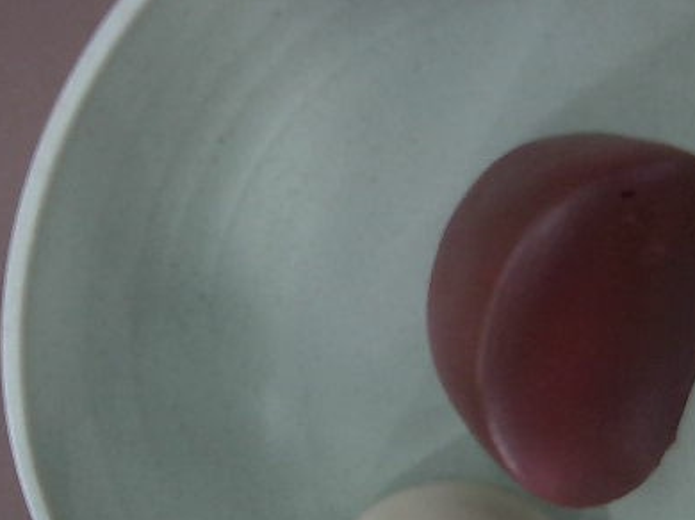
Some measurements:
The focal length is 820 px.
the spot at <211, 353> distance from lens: 0.158 meters
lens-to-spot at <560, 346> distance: 0.125 meters
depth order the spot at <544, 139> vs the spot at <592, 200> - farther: The spot at <544, 139>
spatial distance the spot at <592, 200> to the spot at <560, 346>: 0.023 meters
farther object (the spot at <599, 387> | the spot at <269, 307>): The spot at <269, 307>
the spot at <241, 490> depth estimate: 0.164 meters
